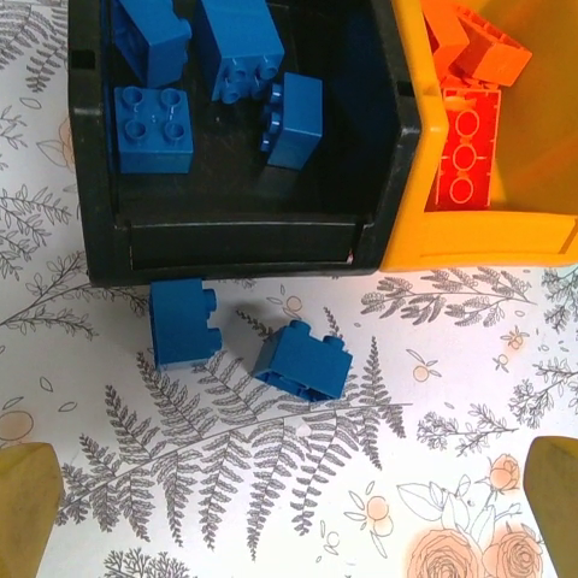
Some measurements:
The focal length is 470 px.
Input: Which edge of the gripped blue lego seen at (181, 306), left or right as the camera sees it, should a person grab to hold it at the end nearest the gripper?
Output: right
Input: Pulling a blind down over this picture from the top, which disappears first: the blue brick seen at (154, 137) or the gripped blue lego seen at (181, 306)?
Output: the blue brick
